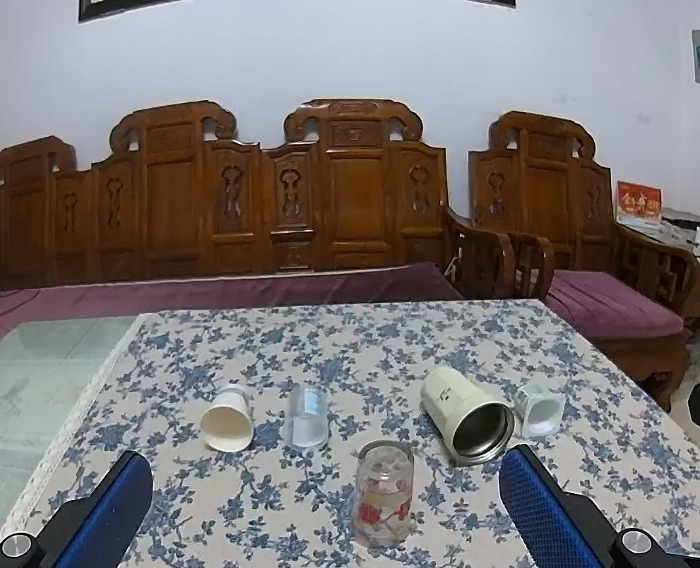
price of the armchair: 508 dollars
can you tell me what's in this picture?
several cups and containers lie on a table with a floral cloth, with carved wooden seating against a pale wall behind it and two gripper fingers at the bottom.
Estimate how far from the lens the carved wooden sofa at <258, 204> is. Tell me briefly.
1.59m, roughly.
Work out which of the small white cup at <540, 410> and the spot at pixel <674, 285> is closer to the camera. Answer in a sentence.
The nearer one is the small white cup at <540, 410>.
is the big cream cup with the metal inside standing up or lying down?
lying on its side
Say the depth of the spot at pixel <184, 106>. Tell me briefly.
Somewhere near 1.50m.
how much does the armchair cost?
508 dollars
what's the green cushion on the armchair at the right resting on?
the wooden seat, but the cushion is purple
